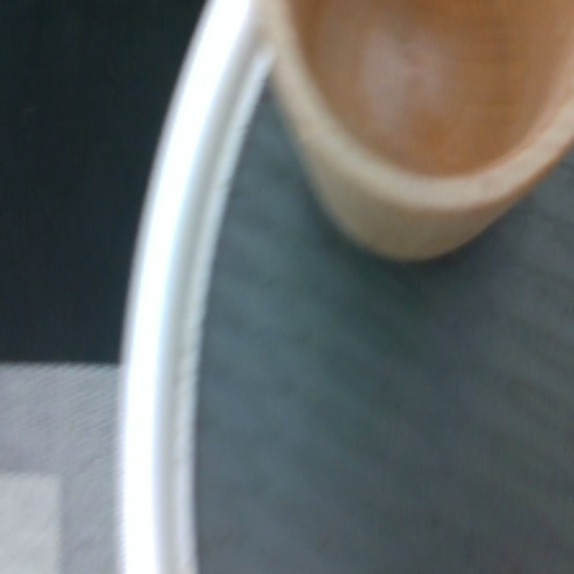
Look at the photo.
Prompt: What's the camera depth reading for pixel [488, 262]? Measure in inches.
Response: 6.6

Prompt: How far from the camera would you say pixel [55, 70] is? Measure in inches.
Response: 14.7

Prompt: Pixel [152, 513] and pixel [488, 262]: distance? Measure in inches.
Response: 3.9

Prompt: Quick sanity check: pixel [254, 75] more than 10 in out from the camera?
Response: Nope

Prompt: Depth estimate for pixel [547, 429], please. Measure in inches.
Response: 6.5

